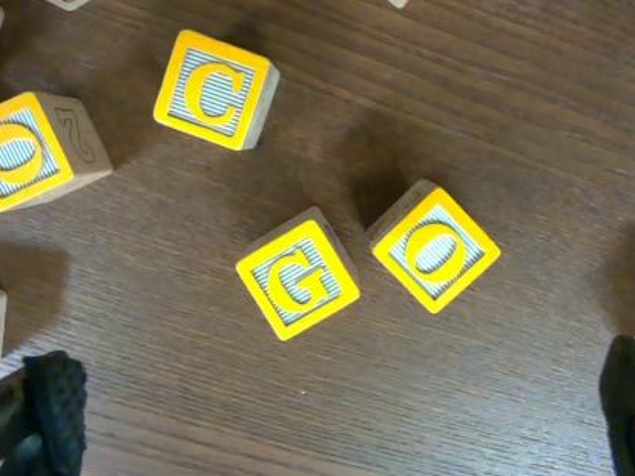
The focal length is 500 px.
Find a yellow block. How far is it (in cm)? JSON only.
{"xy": [209, 60], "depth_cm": 15.2}
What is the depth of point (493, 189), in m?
0.187
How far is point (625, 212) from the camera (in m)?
0.187
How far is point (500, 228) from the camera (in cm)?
18.9
